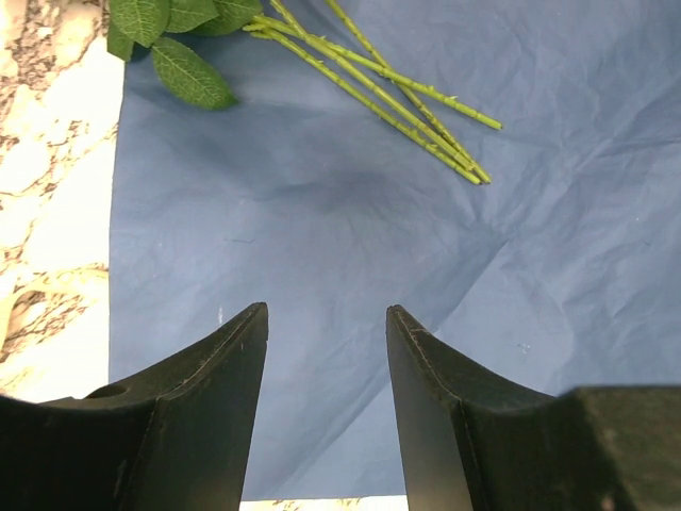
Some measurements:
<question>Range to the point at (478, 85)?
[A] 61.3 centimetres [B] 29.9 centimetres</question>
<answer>B</answer>
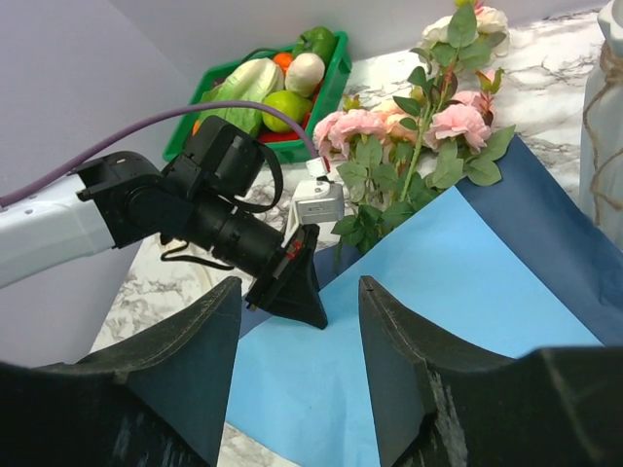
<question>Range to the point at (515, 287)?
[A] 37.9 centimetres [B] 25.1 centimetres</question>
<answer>A</answer>
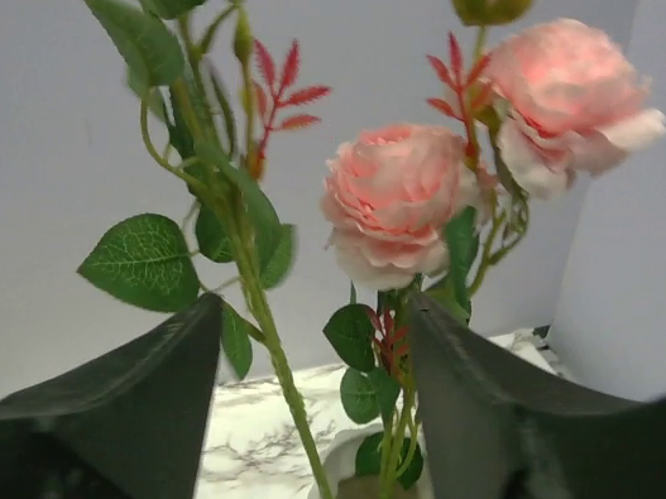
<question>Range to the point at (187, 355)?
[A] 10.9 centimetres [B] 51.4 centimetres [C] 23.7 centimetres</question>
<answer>A</answer>
